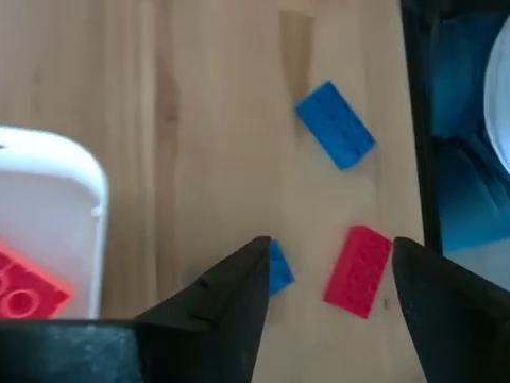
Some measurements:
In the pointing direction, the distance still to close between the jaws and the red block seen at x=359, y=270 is 0.135 meters.
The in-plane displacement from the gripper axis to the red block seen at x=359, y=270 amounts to 0.031 meters right and 0.091 meters down.
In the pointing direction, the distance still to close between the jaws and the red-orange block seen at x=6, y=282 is 0.042 meters.
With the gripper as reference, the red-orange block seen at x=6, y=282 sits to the left.
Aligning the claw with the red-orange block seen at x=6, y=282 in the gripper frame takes 0.154 meters left and 0.040 meters down.
